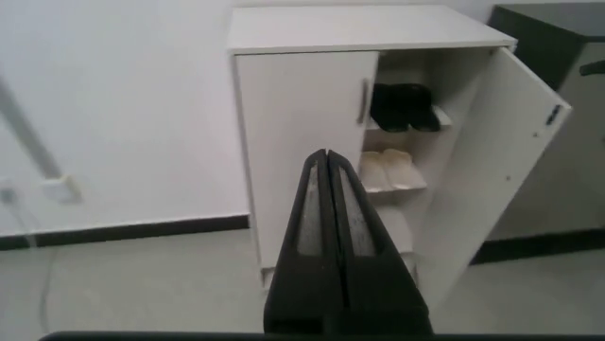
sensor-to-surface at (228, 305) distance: 91.5 cm
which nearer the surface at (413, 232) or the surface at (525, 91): the surface at (525, 91)
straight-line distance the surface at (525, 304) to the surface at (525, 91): 78.4 cm
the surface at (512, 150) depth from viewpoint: 53.4 cm
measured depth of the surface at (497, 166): 57.3 cm
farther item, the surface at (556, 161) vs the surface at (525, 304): the surface at (525, 304)
